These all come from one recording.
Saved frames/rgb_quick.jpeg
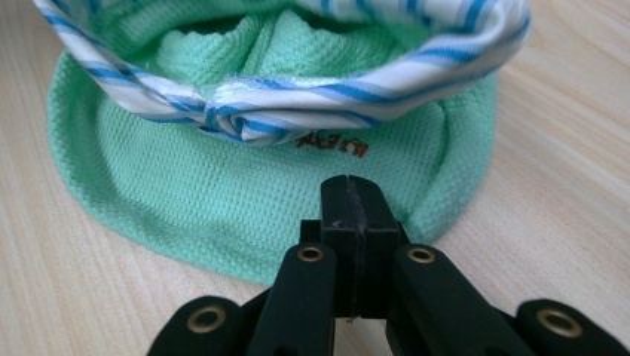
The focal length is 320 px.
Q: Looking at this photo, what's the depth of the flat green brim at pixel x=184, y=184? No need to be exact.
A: Roughly 11 cm
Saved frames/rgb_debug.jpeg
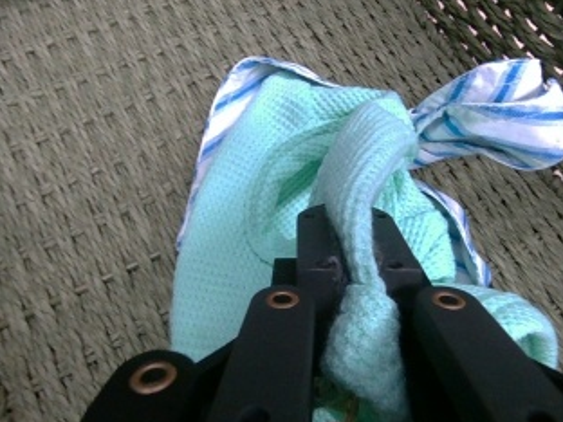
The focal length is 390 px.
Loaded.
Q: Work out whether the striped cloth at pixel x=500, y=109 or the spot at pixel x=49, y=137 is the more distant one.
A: The spot at pixel x=49, y=137
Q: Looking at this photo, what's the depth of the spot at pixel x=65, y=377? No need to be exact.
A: Roughly 16 cm
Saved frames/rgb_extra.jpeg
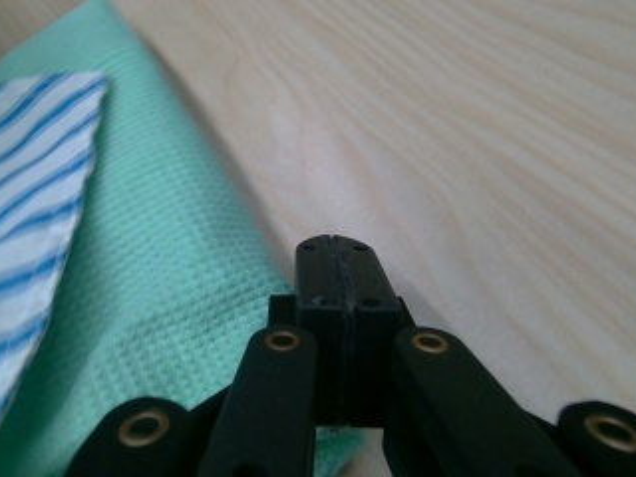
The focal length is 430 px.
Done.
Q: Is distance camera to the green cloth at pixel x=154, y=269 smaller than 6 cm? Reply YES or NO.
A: NO
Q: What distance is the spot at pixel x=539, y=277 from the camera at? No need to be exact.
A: Roughly 13 cm
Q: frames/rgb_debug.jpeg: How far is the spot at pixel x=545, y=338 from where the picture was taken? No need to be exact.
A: Roughly 10 cm
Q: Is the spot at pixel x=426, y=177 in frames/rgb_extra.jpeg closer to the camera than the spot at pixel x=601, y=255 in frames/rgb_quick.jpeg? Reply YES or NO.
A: NO
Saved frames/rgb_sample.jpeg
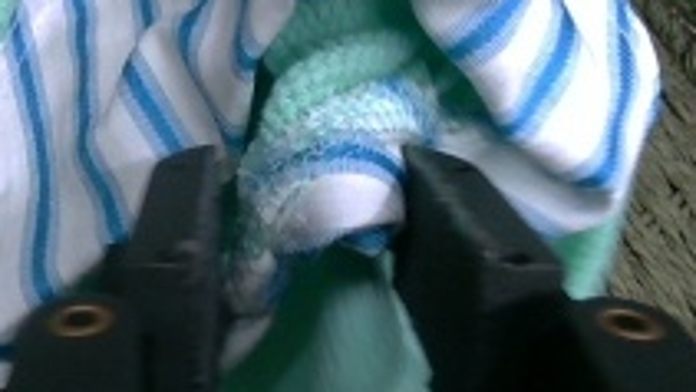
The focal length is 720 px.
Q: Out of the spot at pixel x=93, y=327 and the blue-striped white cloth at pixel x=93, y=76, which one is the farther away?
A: The blue-striped white cloth at pixel x=93, y=76
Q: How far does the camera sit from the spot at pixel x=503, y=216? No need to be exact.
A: Roughly 9 cm
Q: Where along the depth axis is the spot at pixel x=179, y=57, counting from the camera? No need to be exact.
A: Roughly 11 cm
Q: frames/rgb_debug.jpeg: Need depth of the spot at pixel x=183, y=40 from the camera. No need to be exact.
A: Roughly 21 cm
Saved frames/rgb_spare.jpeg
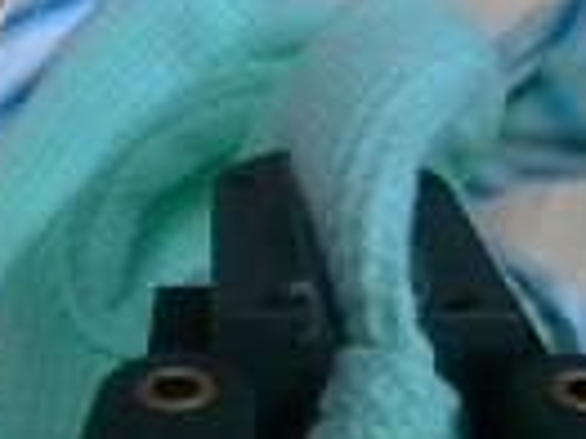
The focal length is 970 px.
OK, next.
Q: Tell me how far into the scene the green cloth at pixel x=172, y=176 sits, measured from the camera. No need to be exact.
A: Roughly 15 cm
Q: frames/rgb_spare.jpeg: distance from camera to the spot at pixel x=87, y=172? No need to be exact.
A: Roughly 15 cm
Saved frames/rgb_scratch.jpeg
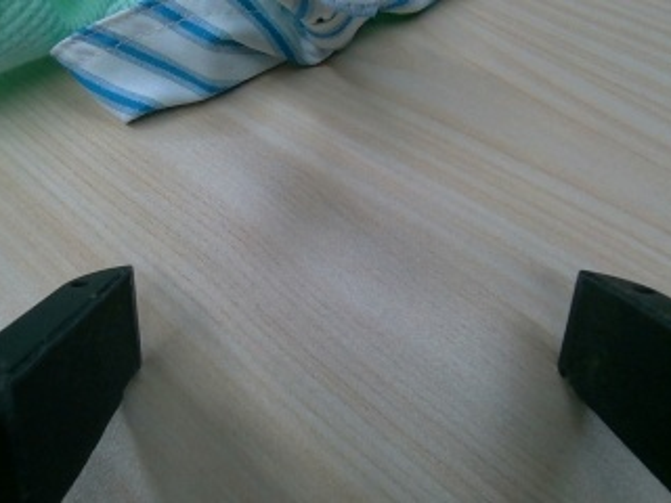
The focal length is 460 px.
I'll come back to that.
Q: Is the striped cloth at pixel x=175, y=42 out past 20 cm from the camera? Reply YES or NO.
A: NO
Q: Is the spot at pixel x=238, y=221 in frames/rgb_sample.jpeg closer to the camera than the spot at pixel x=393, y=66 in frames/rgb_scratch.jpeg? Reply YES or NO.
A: YES
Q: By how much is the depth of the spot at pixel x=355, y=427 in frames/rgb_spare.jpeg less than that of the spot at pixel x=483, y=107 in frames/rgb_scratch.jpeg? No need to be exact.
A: 6 cm
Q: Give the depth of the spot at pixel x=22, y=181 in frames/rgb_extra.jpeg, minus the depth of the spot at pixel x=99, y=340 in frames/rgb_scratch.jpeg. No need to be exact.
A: 5 cm
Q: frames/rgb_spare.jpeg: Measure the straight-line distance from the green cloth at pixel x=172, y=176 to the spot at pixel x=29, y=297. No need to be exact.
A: Roughly 3 cm
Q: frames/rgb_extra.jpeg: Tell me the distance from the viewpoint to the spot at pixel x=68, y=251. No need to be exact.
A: Roughly 10 cm
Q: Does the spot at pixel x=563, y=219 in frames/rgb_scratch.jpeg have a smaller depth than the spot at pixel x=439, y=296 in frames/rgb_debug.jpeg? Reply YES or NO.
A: NO
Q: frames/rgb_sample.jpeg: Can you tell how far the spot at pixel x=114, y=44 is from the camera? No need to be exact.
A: Roughly 12 cm
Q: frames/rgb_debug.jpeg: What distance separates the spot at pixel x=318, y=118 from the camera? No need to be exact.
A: Roughly 15 cm
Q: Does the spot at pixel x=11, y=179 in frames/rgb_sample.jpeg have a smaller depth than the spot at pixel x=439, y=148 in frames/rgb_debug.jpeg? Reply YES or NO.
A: YES
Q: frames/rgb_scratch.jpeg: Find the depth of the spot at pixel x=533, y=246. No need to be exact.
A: Roughly 12 cm
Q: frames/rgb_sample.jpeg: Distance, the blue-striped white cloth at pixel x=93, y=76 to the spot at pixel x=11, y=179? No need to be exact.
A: Roughly 2 cm
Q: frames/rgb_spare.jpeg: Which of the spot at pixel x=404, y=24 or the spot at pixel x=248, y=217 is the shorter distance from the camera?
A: The spot at pixel x=248, y=217
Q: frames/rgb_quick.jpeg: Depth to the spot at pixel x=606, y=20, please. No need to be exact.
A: Roughly 13 cm
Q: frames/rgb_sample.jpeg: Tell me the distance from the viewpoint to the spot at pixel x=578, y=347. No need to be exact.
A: Roughly 7 cm
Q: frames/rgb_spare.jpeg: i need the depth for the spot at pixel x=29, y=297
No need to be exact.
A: Roughly 14 cm
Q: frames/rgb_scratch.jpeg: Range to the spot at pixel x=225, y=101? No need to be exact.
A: Roughly 13 cm
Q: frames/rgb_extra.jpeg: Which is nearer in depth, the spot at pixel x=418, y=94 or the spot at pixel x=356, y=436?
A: The spot at pixel x=356, y=436
